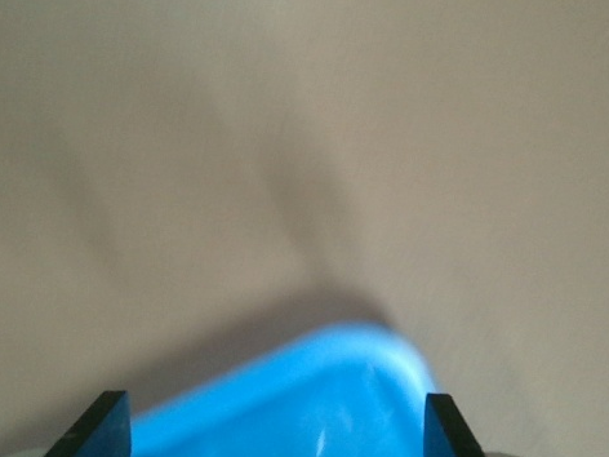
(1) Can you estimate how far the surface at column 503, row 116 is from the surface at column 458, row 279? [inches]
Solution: Approx. 3.1 inches
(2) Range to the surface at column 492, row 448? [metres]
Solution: Approx. 0.246 metres
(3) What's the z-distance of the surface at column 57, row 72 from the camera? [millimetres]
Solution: Approx. 222 millimetres
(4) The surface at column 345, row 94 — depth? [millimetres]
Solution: Approx. 225 millimetres
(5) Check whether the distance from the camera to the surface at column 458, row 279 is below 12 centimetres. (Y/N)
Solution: N
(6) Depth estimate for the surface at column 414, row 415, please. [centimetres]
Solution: Approx. 21.1 centimetres
